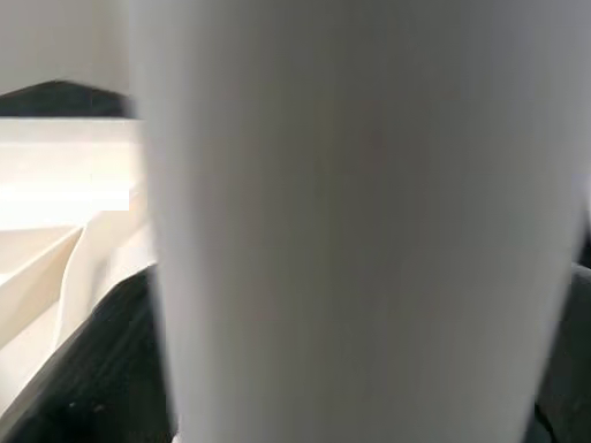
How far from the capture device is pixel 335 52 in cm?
4.8

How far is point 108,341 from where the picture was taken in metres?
0.065

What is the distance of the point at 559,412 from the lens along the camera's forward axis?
7.1cm

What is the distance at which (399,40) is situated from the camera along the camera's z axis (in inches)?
1.89

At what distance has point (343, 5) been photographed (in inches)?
1.84

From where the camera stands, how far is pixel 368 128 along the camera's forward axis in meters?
0.049

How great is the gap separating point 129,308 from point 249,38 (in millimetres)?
43

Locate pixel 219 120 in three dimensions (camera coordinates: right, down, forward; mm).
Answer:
(-9, -12, 54)

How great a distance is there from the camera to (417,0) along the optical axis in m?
0.048

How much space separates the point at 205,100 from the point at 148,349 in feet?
0.119

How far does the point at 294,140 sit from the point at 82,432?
0.045 m

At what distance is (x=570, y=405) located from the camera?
0.227 feet

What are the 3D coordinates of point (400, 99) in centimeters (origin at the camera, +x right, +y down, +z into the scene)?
(1.1, -1.3, 4.9)

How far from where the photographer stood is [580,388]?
0.068 metres

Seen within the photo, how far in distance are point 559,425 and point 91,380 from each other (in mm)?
69

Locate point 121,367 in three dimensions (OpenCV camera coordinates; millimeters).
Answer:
(-23, 20, 63)
